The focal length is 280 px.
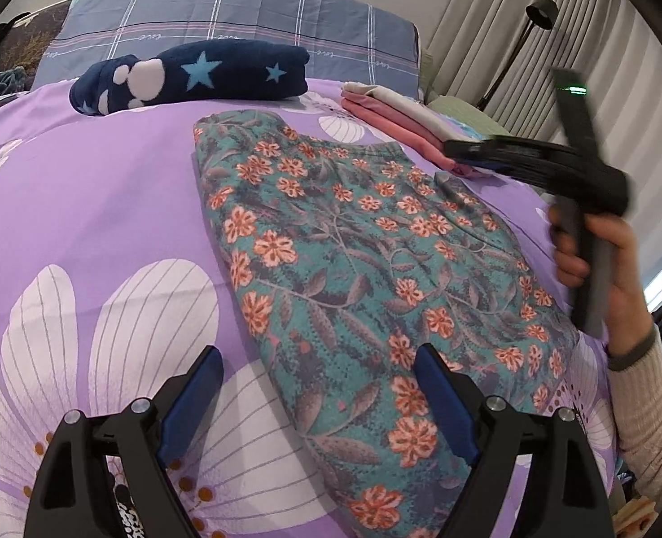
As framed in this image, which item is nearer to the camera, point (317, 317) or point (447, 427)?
point (447, 427)

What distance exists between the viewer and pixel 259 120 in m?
0.196

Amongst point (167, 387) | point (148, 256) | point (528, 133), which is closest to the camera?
point (167, 387)

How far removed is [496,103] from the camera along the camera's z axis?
3.082 feet

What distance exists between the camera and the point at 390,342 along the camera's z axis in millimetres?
102

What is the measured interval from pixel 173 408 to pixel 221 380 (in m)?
0.032

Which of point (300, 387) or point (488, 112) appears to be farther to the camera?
point (488, 112)

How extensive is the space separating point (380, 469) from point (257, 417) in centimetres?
4.9

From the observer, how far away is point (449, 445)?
0.071 m

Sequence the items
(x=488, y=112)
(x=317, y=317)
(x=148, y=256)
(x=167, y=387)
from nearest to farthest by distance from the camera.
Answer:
(x=167, y=387) → (x=317, y=317) → (x=148, y=256) → (x=488, y=112)

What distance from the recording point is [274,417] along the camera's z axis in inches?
3.67

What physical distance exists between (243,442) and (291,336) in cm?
4.5

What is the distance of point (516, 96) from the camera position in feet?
2.733

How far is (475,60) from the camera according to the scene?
0.944 m

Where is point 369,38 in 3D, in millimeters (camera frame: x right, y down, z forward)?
(168, -942, 828)

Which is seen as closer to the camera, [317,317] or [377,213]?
[317,317]

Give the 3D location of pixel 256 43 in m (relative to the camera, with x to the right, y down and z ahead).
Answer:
(-0.094, -0.299, 0.264)

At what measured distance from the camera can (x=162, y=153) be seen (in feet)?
0.583

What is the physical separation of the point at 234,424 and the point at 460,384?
8.2 centimetres

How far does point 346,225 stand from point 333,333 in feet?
0.265

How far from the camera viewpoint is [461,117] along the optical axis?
93.4 cm

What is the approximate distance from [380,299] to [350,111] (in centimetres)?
44.4

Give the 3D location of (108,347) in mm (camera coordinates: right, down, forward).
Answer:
(-94, 33, 85)
